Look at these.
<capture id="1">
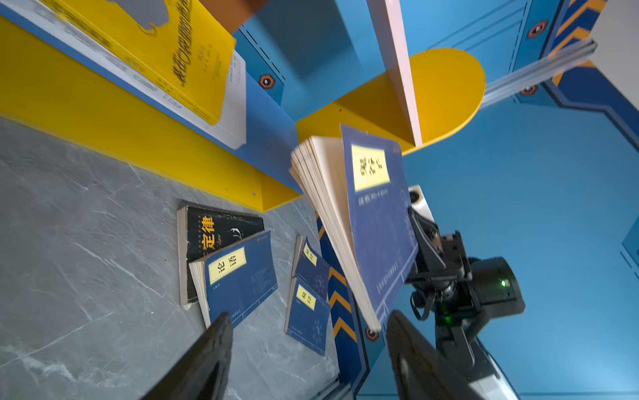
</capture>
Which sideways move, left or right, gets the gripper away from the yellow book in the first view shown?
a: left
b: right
b
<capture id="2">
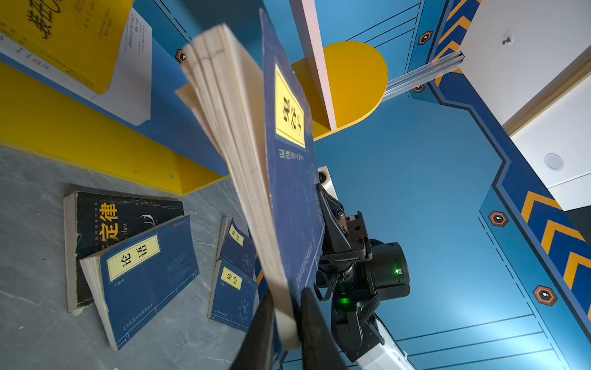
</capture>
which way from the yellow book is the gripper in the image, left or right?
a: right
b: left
a
